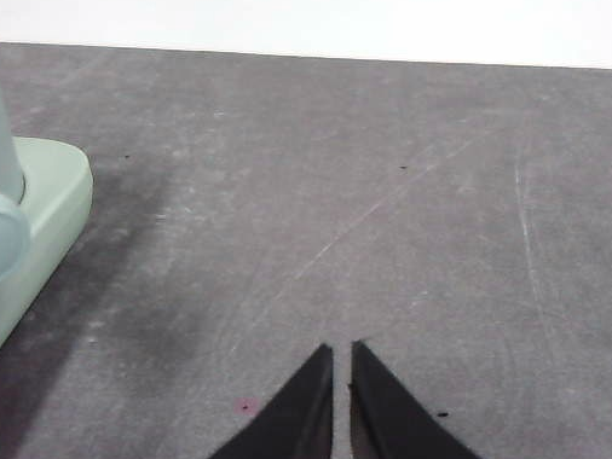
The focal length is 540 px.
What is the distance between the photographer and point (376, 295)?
316 millimetres

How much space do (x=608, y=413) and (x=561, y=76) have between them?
521 mm

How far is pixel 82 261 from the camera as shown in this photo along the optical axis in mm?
337

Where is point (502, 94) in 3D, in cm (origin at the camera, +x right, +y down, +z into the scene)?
(21.8, -15.0, 59.6)

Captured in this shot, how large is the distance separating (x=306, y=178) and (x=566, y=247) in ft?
0.64

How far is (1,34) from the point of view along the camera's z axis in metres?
0.69

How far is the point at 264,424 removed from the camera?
8.6cm

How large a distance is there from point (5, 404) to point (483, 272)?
262 millimetres

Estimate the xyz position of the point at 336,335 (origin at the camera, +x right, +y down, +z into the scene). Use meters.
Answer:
(0.016, 0.056, 0.289)

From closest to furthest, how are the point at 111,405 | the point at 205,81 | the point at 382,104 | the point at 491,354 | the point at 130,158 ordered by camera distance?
the point at 111,405
the point at 491,354
the point at 130,158
the point at 382,104
the point at 205,81

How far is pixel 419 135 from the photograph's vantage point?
50.2cm

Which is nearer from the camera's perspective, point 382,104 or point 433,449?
point 433,449

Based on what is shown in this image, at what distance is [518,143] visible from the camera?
0.49 metres

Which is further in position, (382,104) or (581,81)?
(581,81)

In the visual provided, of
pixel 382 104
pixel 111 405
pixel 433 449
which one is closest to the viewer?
pixel 433 449

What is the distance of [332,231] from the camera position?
37.0cm

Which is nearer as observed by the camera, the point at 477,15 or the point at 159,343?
the point at 159,343

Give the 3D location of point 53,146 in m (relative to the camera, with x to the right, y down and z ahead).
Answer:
(-0.149, -0.049, 0.335)

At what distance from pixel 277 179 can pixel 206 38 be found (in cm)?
33.7

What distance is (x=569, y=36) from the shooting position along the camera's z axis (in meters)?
0.65

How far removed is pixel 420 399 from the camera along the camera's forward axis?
25.5cm

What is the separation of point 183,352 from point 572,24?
0.61 meters
